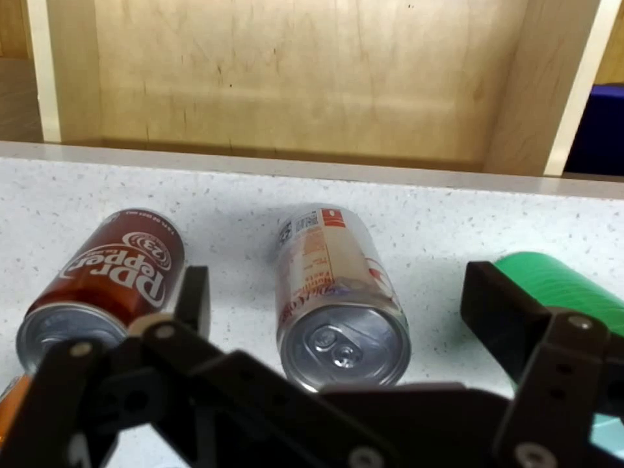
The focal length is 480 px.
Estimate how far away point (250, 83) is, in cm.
40.5
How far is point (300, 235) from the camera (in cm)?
25.8
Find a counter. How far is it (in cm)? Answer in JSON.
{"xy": [223, 214], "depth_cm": 28.9}
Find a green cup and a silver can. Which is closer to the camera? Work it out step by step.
Green cup: pixel (579, 293), depth ~ 24.6 cm
Silver can: pixel (338, 286), depth ~ 20.6 cm
Comparison: 20.6 < 24.6
Answer: silver can
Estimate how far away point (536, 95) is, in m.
0.35
